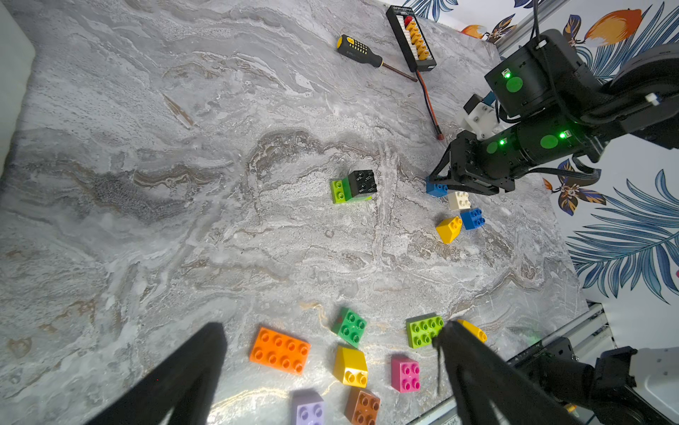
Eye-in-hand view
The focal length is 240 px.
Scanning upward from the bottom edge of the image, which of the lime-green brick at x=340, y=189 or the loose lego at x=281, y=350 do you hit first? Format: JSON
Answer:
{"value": "the loose lego"}
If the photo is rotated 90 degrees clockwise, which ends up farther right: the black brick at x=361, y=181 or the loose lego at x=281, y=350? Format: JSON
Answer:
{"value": "the black brick"}
